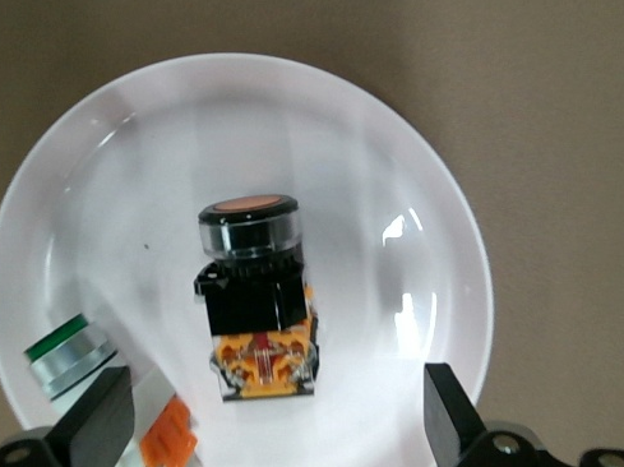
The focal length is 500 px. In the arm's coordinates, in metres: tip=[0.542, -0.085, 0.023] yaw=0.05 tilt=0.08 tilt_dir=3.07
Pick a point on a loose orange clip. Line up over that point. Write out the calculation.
Loose orange clip: pixel (170, 447)
Spot straight below the gripper: (278, 373)
Offset right in the image ≈ -0.041 m
Offset up in the image ≈ -0.033 m
Image right, in the arm's axes = (cos(yaw), sin(yaw)) = (cos(0.05), sin(0.05)) = (0.999, 0.050)
Image up, in the arm's axes = (-sin(yaw), cos(yaw)) = (-0.050, 0.999)
Move = offset right × image right + offset up × image up = -0.041 × (0.999, 0.050) + (-0.033) × (-0.050, 0.999) = (-0.039, -0.035) m
Goal = tip + move = (0.542, -0.085) + (-0.039, -0.035) = (0.503, -0.120) m
Length of the move = √((-0.039)² + (-0.035)²) = 0.052 m
Lined up to begin with (within 0.02 m)? 0.052 ≥ 0.02, so no
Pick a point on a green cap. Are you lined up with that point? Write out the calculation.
Green cap: pixel (56, 338)
Spot straight below the gripper: (278, 373)
Offset right in the image ≈ -0.078 m
Offset up in the image ≈ 0.009 m
Image right, in the arm's axes = (cos(yaw), sin(yaw)) = (cos(0.05), sin(0.05)) = (0.999, 0.050)
Image up, in the arm's axes = (-sin(yaw), cos(yaw)) = (-0.050, 0.999)
Move = offset right × image right + offset up × image up = -0.078 × (0.999, 0.050) + 0.009 × (-0.050, 0.999) = (-0.078, 0.005) m
Goal = tip + move = (0.542, -0.085) + (-0.078, 0.005) = (0.464, -0.080) m
Length of the move = √((-0.078)² + 0.005²) = 0.078 m
Lined up (within 0.02 m)? 0.078 ≥ 0.02, so no
